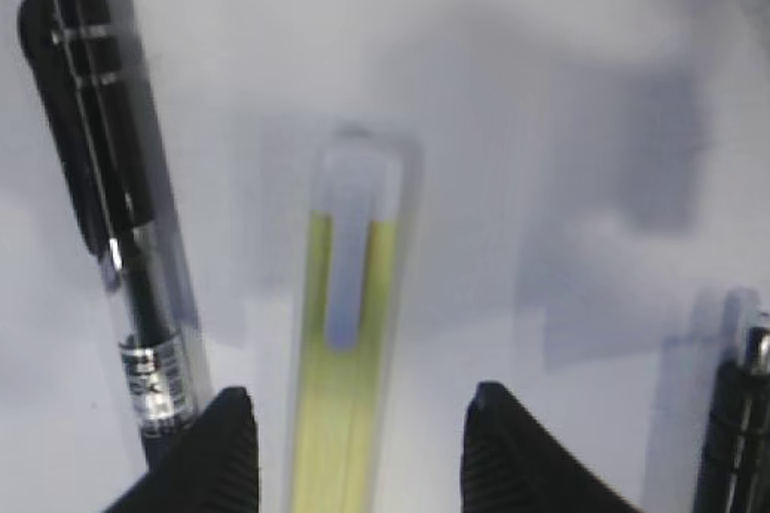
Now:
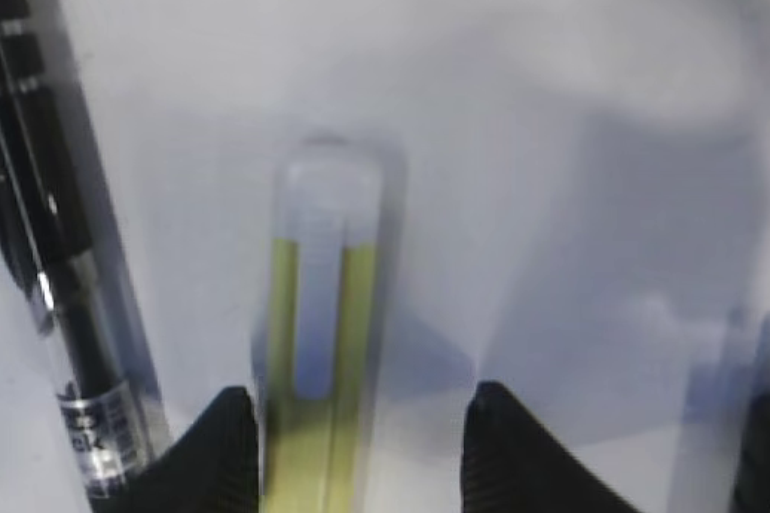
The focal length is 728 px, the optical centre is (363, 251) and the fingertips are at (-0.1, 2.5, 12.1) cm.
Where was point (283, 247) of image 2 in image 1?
[319, 221]
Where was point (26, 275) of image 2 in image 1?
[99, 242]
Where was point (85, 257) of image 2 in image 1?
[148, 228]
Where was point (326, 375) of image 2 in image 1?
[352, 332]
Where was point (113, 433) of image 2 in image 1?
[167, 379]
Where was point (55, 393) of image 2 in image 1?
[118, 342]
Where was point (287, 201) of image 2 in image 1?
[322, 183]
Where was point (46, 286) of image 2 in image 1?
[116, 249]
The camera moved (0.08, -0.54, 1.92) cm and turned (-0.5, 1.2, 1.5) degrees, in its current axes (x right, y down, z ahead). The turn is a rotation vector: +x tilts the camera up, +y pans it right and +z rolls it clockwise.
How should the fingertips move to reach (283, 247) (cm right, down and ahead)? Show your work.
Match in image 1: (319, 221)
Lens distortion: small
With the camera's turn undone = (319, 221) rotated by (0.5, -1.2, -1.5) degrees = (303, 216)
Shift in y = 216 - 247 = -31 px
Pixels from centre = 216 - 251 = -35 px
Depth = (focal length · move down - pixels from centre · move ahead) / shift = (728 · (-0.54) - (-35) · 1.92) / (-31) = (-393.12 - (-67.2)) / (-31) = -325.92 / (-31) = 10.5 cm
Right of the camera = (x - centre x) · depth / focal length = (283 - 363) · 10.5 / 728 = -1.2 cm
Down from the camera = (y - centre y) · depth / focal length = (247 - 251) · 10.5 / 728 = -0.1 cm
Offset = (right, down, depth) - fingertips = (-1.2, -0.1, 10.5) - (-0.1, 2.5, 12.1) = (-1.1, -2.6, -1.6) cm
If I closed now, would that point be between the fingertips? no
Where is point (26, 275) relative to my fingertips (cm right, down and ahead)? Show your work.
Match in image 1: (99, 242)
Lens distortion: small
With the camera's turn undone = (99, 242) rotated by (0.5, -1.2, -1.5) degrees = (81, 243)
Shift in x = 81 - 26 = 55 px
Pixels from centre = 81 - 363 = -282 px
Depth = (focal length · move right - pixels from centre · move ahead) / shift = (728 · 0.08 - (-282) · 1.92) / 55 = (58.24 - (-541.44)) / 55 = 599.68 / 55 = 10.9 cm
Right of the camera = (x - centre x) · depth / focal length = (26 - 363) · 10.9 / 728 = -5.0 cm
Down from the camera = (y - centre y) · depth / focal length = (275 - 251) · 10.9 / 728 = 0.4 cm
Offset = (right, down, depth) - fingertips = (-5.0, 0.4, 10.9) - (-0.1, 2.5, 12.1) = (-4.9, -2.1, -1.2) cm
If I closed now, would that point be between the fingertips? no
